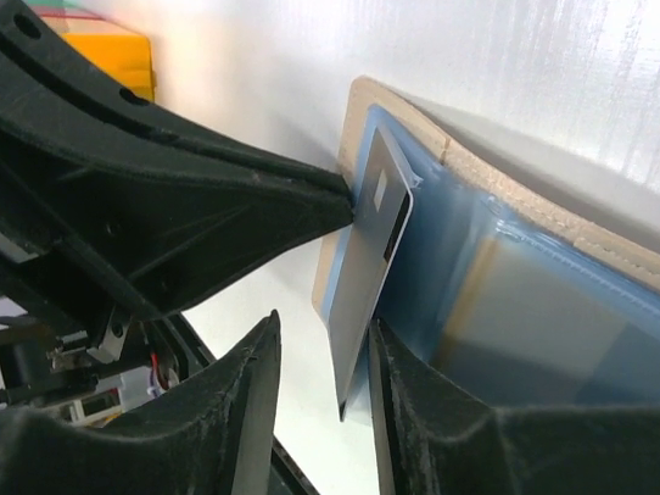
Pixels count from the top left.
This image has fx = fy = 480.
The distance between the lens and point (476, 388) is 14.2 centimeters.
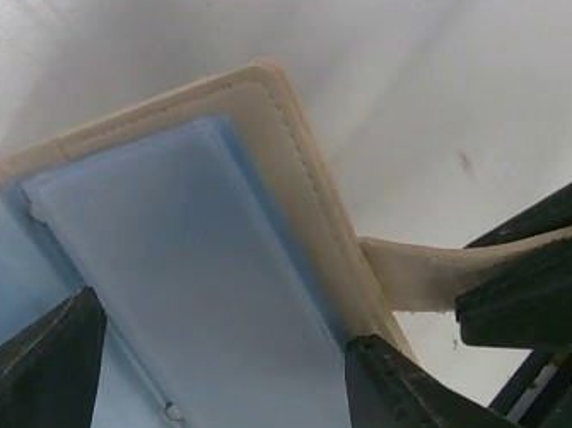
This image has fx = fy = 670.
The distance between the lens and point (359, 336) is 14.0 centimeters.
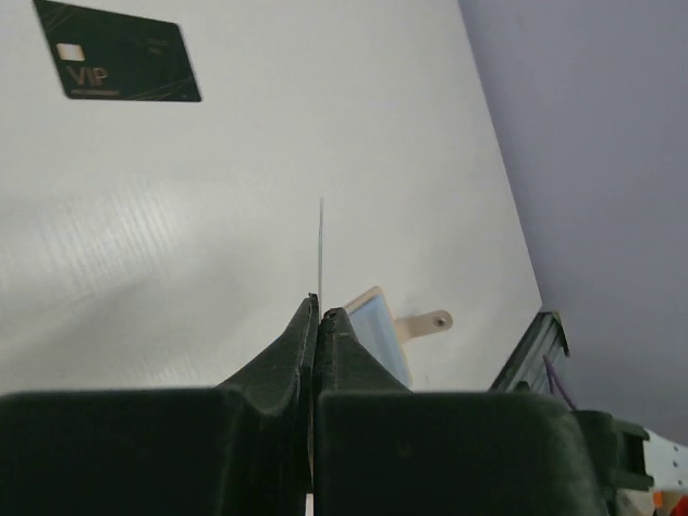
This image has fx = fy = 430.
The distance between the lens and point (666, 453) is 45.0 centimeters.
